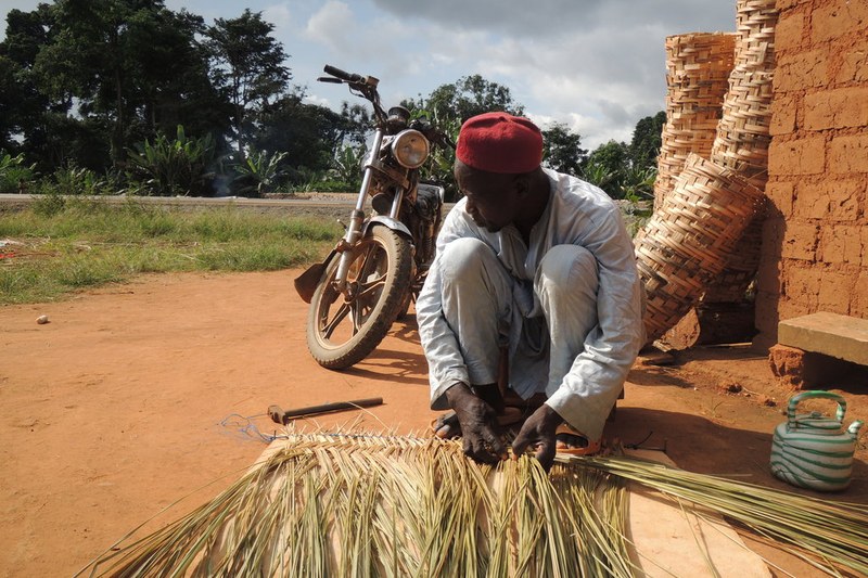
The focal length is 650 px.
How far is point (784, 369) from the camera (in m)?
2.90
